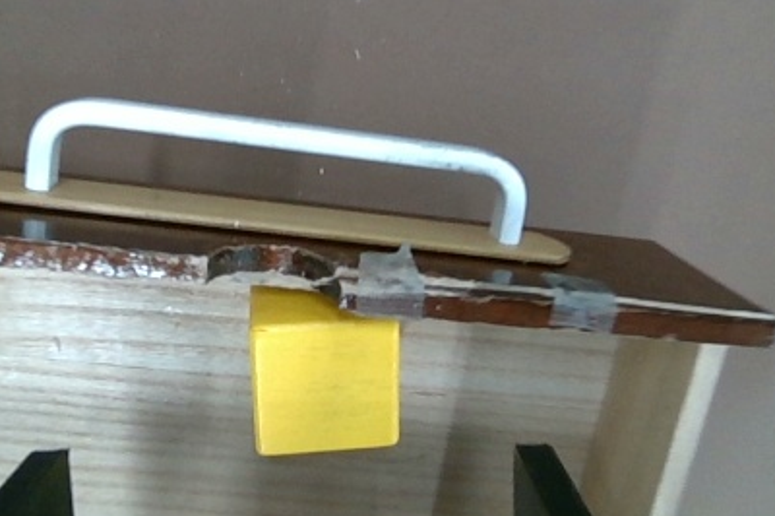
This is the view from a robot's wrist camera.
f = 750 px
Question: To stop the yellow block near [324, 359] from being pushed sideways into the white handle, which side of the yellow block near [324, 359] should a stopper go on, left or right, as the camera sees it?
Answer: left

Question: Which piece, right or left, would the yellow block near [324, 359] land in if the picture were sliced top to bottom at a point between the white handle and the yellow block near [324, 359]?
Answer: right

